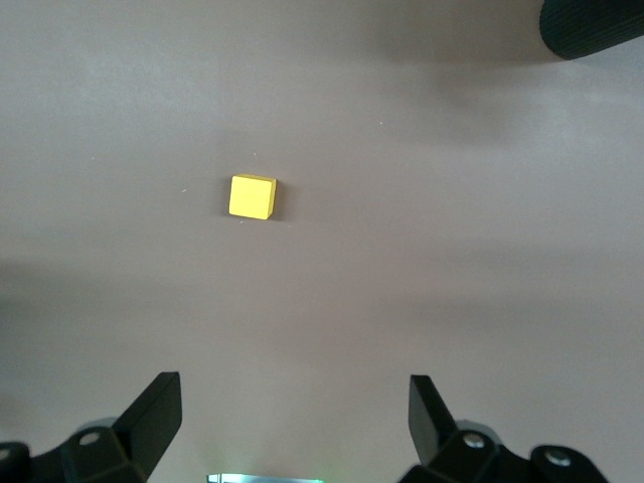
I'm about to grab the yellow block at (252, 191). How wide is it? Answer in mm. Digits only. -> 53
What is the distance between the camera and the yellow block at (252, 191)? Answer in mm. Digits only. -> 490
